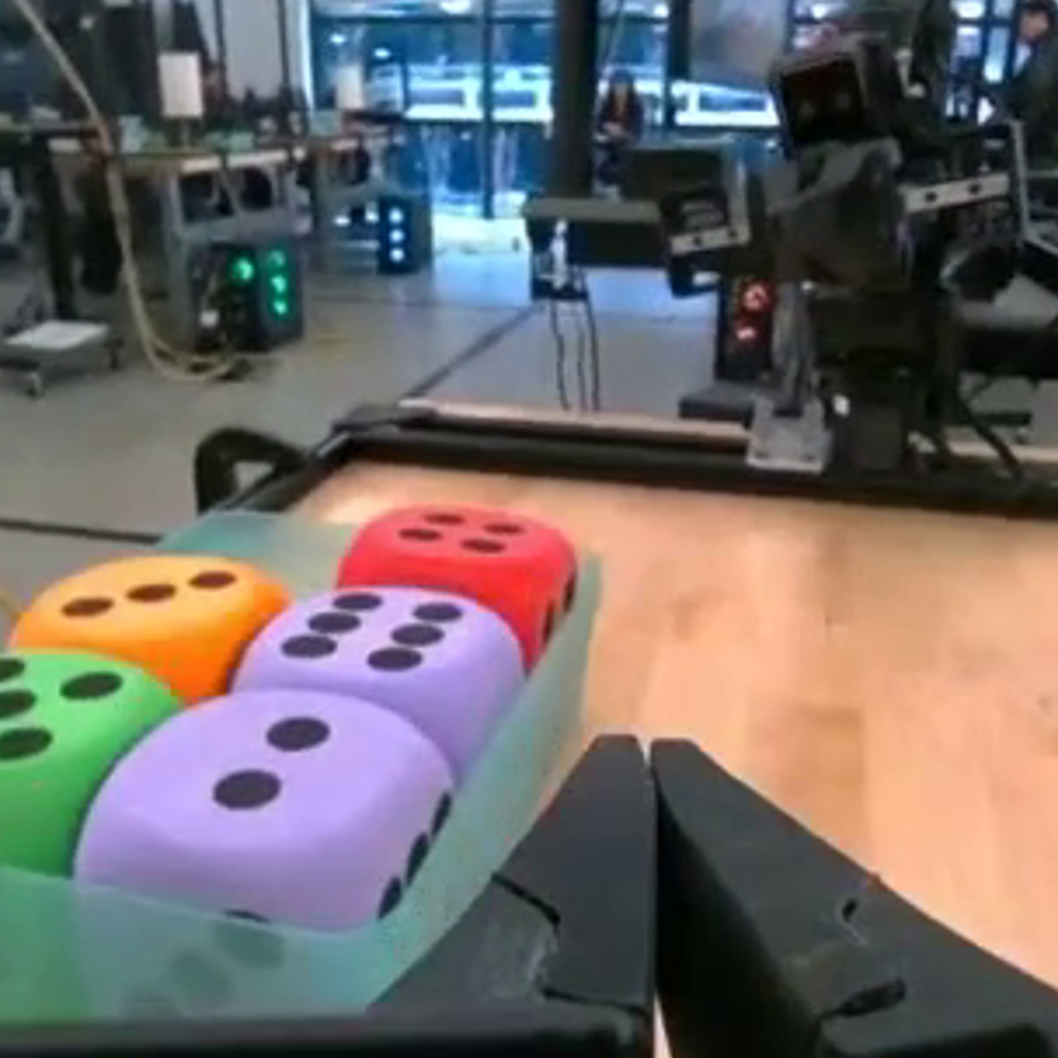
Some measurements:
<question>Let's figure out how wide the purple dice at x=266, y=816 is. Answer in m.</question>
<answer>0.082</answer>
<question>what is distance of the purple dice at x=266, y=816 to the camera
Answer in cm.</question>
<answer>27.2</answer>
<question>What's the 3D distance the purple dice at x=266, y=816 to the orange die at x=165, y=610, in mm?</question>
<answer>129</answer>
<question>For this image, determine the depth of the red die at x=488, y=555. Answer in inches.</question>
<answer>16.3</answer>
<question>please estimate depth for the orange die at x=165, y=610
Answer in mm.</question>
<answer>376</answer>
